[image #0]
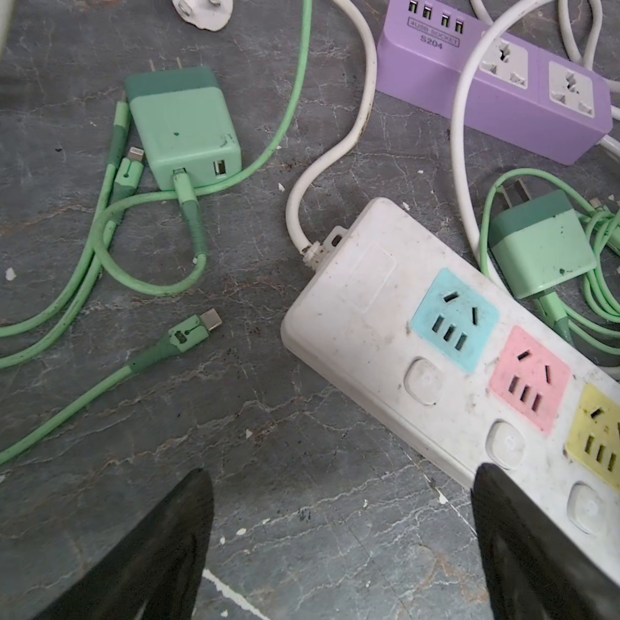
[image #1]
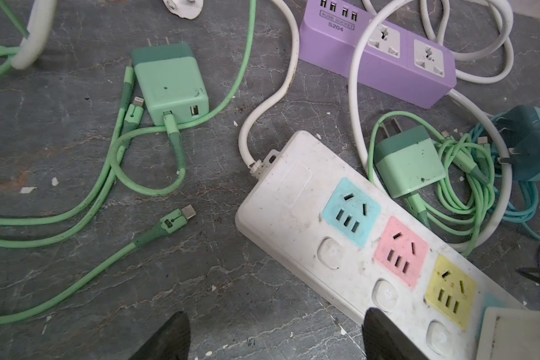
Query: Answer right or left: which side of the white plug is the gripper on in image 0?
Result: right
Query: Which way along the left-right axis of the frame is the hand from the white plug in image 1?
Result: right
